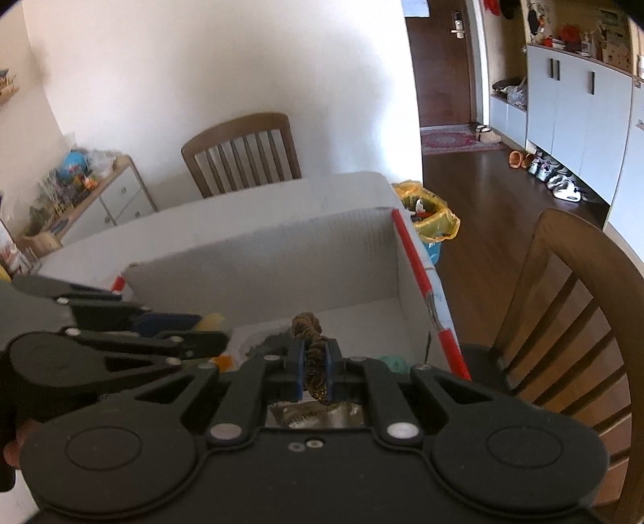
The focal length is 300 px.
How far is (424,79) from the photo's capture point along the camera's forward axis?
7.117 feet

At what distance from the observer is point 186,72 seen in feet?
2.972

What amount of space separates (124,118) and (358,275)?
52.69 inches

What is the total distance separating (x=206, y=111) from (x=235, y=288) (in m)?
1.077

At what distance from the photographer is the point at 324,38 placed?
33.42 inches

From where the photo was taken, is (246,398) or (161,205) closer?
(246,398)

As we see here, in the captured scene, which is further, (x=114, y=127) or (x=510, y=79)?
(x=510, y=79)

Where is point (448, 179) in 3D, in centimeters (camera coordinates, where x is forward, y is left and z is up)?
(185.6, -91.7, 66.2)

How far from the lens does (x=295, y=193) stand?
0.512 meters

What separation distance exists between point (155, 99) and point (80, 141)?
19.72 inches

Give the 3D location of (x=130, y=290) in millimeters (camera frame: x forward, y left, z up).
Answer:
(268, 191, -15)

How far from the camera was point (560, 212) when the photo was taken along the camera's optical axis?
12.14 inches

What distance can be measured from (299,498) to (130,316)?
0.174 m

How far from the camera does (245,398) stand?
7.1cm

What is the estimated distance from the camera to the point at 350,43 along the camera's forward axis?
2.828 ft

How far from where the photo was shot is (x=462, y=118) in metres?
2.412

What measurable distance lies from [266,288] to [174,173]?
1.207m

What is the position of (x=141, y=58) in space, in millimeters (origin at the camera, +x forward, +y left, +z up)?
(825, 706, 882)

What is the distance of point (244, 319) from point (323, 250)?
0.394 feet

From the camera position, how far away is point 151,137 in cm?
108.4

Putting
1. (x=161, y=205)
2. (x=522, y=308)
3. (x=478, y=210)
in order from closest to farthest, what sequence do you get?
1. (x=522, y=308)
2. (x=161, y=205)
3. (x=478, y=210)

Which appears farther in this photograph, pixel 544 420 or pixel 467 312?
pixel 467 312

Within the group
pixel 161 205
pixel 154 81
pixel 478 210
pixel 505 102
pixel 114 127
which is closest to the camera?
pixel 154 81
